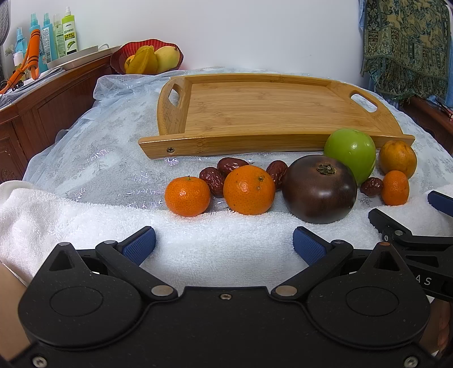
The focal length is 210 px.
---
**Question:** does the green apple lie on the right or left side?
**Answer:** Right.

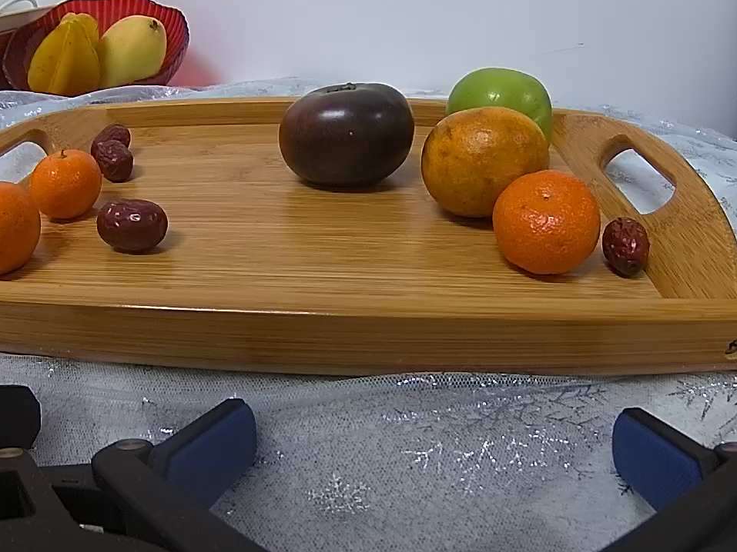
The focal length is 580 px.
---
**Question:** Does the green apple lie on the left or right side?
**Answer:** Right.

